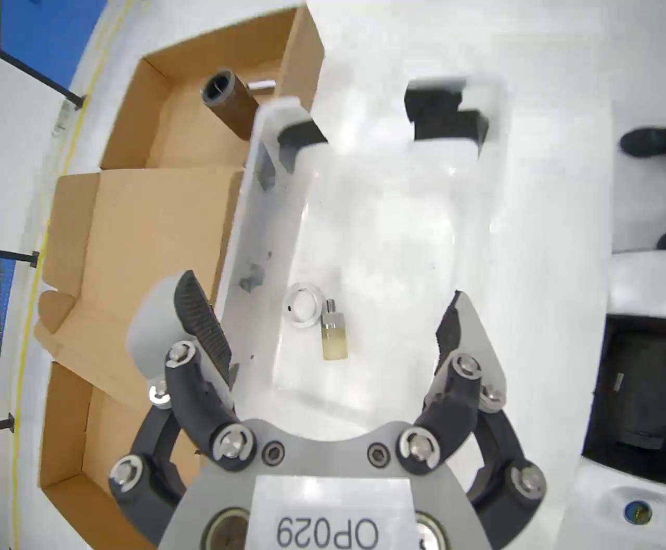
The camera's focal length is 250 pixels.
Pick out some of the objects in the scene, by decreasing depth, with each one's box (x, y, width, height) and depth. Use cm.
- cardboard box: [100, 6, 224, 163], 42.8 cm
- cardboard box: [39, 362, 161, 188], 38.7 cm
- brown cylindrical tube: [201, 69, 58, 72], 28.5 cm
- white metal ring: [283, 283, 41, 45], 28.2 cm
- white plastic bin: [216, 93, 288, 347], 25.9 cm

